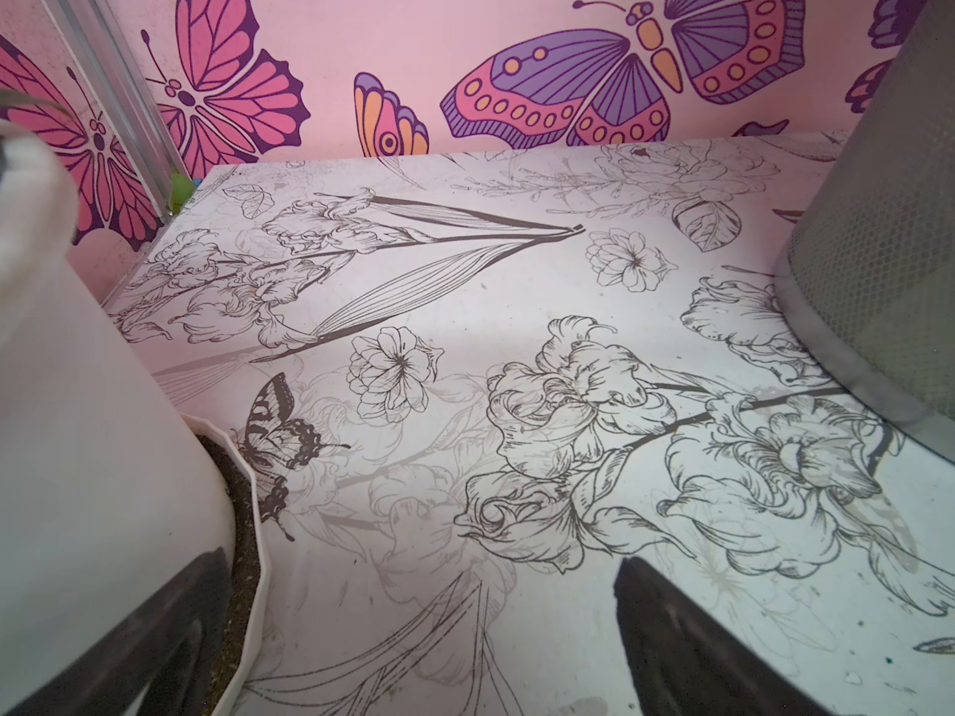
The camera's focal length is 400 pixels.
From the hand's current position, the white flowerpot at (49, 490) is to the left.
